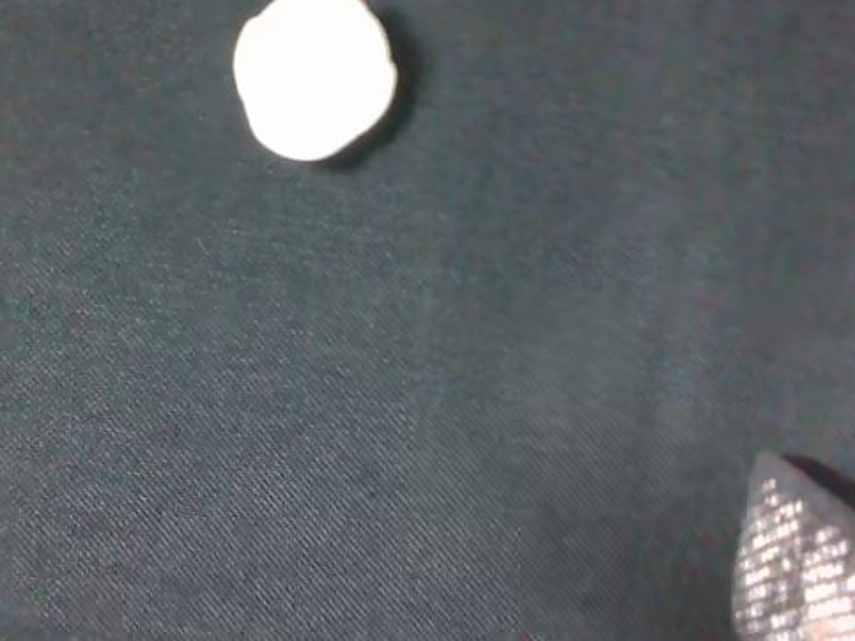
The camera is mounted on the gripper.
what's the forward distance to the small cream-white glossy figurine at pixel <315, 73> from the fingertips along the gripper's axis
I need it in cm.
Approx. 21.2 cm.
Determine the vertical component, in the gripper camera image, of the small cream-white glossy figurine at pixel <315, 73>'s offset from the gripper's pointing line. I need it in cm.
Up: 0.4 cm.
